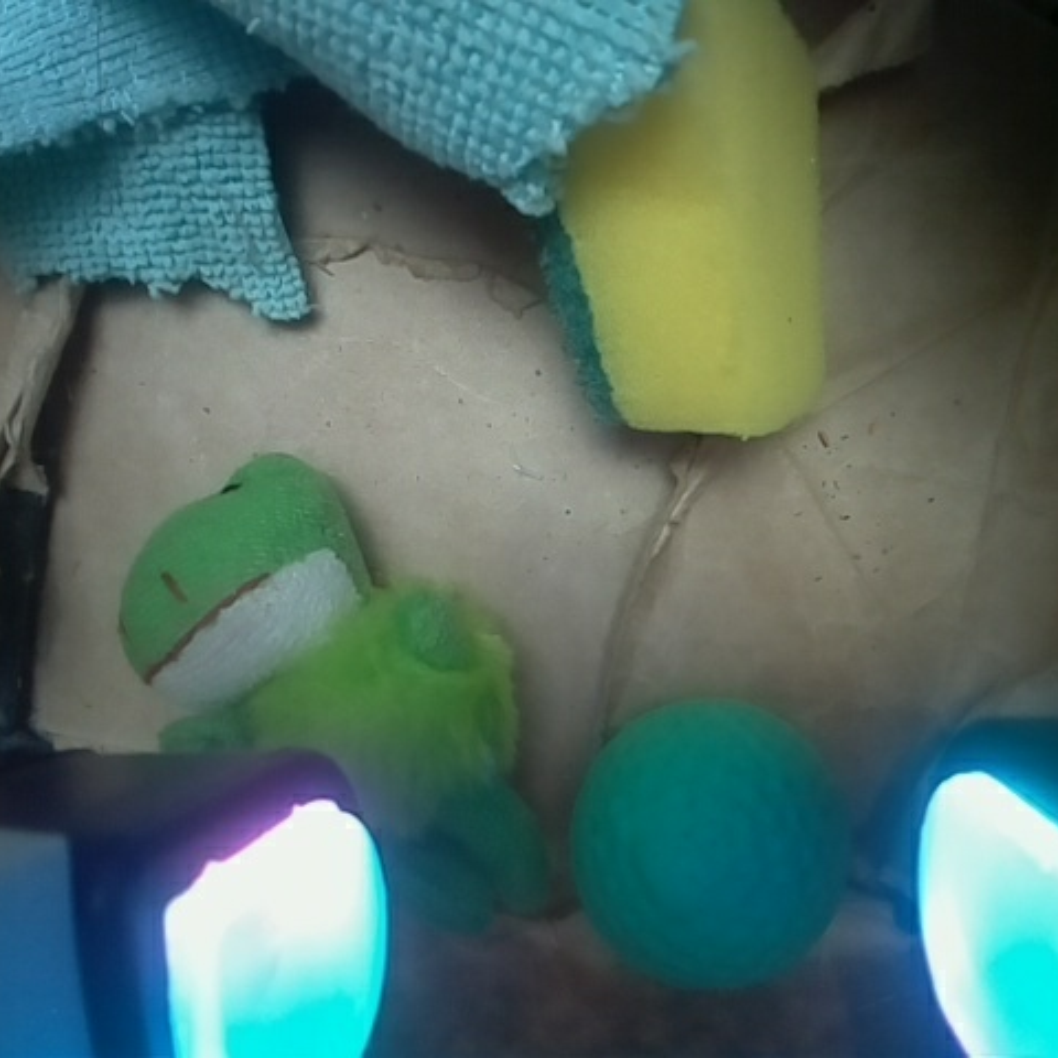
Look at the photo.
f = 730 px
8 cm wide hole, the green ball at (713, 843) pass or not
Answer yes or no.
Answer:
Yes.
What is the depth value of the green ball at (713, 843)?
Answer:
It's roughly 10.4 cm from the lens.
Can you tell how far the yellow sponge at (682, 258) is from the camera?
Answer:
The depth is 9.1 cm.
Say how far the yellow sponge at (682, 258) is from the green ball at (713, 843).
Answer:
I'd say 8.0 cm.
